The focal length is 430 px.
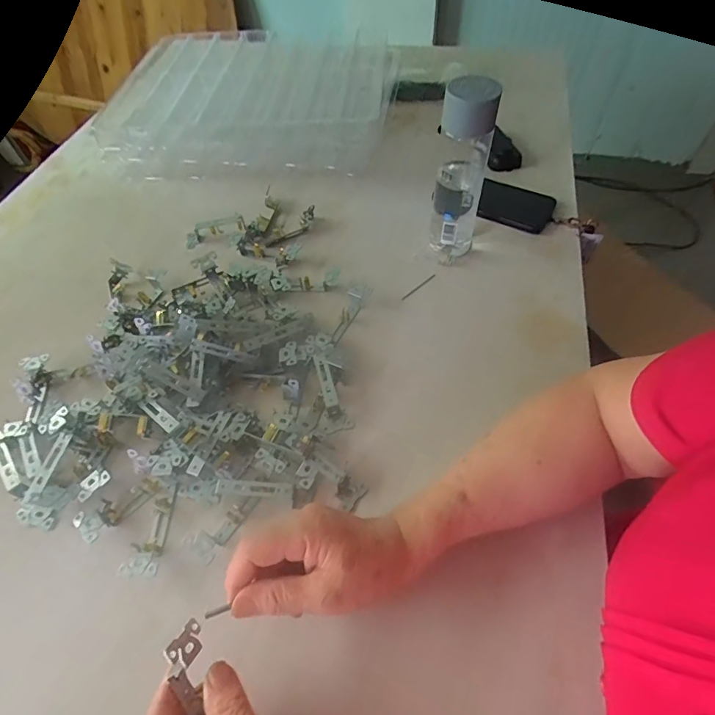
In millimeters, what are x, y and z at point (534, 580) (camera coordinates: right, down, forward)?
(151, 190, 368)

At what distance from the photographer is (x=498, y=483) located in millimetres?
347

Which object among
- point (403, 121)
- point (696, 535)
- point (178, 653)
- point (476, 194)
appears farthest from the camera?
point (403, 121)

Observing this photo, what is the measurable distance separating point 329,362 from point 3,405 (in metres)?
0.384

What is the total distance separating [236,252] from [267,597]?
0.448m

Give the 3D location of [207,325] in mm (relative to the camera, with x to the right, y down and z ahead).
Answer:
(-164, -35, 471)

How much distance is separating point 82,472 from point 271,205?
43.2 centimetres

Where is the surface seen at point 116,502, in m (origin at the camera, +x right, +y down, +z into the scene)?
(-0.233, 0.140, 0.418)

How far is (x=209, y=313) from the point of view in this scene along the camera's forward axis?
52.3 cm

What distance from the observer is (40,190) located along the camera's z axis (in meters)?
0.722

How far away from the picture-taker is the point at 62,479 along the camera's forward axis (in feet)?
1.398

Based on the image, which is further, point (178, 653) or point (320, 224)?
point (320, 224)

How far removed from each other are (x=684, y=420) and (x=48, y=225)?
817mm

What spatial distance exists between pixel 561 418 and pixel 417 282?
285 mm

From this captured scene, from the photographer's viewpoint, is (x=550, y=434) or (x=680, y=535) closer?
(x=680, y=535)

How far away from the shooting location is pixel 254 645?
1.065 ft

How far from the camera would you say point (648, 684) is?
0.717ft

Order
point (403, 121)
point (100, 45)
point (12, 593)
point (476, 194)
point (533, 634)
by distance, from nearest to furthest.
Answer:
point (533, 634) < point (12, 593) < point (476, 194) < point (403, 121) < point (100, 45)

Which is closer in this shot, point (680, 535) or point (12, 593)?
point (680, 535)

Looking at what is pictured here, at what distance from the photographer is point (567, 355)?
0.488m

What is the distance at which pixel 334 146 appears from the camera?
625 millimetres

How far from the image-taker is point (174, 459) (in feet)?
1.356

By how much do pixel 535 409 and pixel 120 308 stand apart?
1.593 feet
